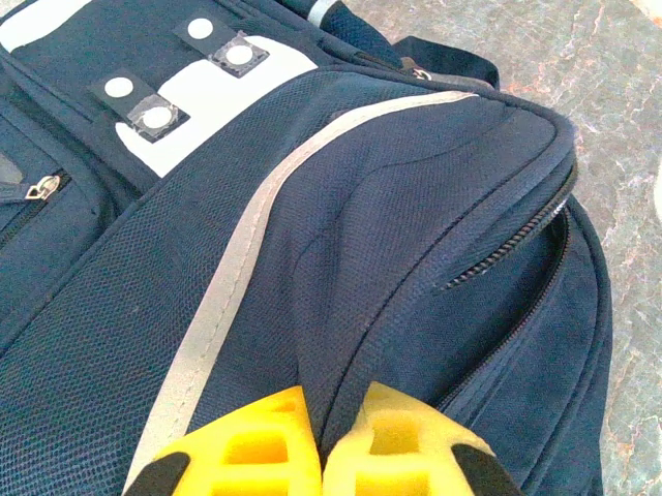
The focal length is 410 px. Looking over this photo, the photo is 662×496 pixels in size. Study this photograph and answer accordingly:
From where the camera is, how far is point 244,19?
0.246 m

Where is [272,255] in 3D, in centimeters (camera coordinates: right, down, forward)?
(-1.6, 0.2, 12.5)

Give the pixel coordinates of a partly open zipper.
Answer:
(516, 245)

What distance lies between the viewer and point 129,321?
13.1 centimetres

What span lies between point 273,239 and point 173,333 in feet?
0.141

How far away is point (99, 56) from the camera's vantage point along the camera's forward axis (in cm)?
23.3

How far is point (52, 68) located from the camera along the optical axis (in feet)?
0.751

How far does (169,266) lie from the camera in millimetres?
139

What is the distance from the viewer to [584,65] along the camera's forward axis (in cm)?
40.0

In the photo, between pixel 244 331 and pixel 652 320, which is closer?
pixel 244 331

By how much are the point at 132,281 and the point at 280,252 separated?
0.181 feet

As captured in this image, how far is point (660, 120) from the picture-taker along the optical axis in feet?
1.260

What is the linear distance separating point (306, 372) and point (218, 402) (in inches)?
1.69

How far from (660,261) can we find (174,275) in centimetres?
37.5

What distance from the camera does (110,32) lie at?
242 millimetres

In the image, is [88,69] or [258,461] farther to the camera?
[88,69]

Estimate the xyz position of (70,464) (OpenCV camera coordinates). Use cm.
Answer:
(-7.1, 6.0, 11.2)

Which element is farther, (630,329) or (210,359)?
(630,329)
